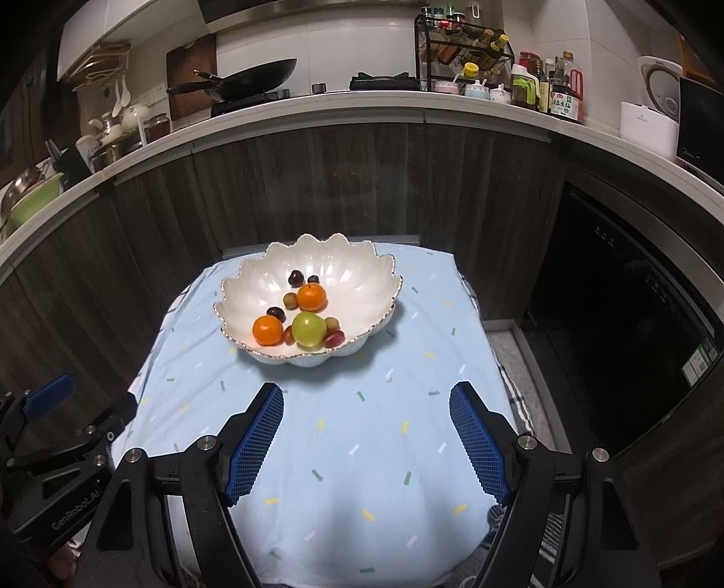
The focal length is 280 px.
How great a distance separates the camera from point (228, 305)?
1.316ft

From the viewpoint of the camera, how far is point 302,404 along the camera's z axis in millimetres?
330

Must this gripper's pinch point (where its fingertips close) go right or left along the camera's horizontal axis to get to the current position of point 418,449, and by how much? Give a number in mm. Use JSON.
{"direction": "right", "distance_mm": 56}

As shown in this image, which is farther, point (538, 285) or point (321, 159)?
point (538, 285)

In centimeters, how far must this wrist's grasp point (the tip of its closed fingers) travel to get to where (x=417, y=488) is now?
19.1

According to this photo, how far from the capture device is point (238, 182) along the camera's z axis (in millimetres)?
615

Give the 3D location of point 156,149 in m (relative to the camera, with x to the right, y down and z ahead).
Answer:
(-0.560, -0.435, 0.492)

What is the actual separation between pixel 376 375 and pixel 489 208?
0.58 m

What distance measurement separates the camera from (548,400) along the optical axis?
2.387ft

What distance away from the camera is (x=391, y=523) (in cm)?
21.6

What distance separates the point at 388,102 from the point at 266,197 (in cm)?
38.6

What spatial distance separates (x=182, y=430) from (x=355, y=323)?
0.30m

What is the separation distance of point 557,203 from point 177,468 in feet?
2.90

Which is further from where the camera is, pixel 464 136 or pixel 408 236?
pixel 408 236

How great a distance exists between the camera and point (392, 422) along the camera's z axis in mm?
306

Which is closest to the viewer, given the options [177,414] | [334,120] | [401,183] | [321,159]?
[177,414]

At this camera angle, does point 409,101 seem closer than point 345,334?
No

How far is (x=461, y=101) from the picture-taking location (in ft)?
1.54

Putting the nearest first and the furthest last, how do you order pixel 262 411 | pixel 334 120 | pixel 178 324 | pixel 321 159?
pixel 262 411 < pixel 178 324 < pixel 334 120 < pixel 321 159

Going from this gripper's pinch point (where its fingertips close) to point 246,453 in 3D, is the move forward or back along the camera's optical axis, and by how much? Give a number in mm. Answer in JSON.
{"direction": "back", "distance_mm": 56}

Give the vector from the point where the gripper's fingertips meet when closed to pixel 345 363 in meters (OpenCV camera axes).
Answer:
(-0.029, 0.035, 0.246)

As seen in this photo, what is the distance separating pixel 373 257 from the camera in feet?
1.55

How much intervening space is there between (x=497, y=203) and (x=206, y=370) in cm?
77.0

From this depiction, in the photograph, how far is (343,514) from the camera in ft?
0.74

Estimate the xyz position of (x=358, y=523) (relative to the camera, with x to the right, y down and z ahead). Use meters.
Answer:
(-0.008, 0.208, 0.217)

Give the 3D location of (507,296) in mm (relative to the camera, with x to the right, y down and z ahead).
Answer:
(493, -51, 888)

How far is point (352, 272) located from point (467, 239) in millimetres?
425
